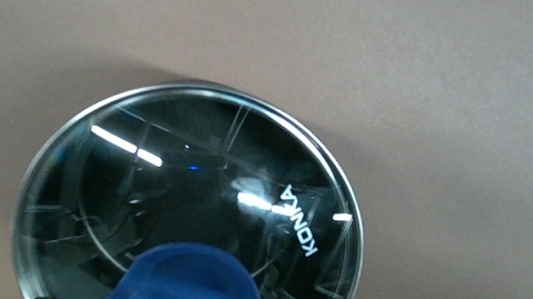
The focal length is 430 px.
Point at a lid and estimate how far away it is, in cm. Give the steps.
Location: (193, 162)
Endpoints: (13, 240), (362, 240)
Apparent size = 362 - 13 = 349 px
Physical size ≈ 17.5 cm
Distance = focal length · physical size / apparent size = 430 · 17.5 / 349 = 21.6 cm
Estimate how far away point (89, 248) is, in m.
0.230
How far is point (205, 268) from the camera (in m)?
0.170
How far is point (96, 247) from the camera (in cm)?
23.0
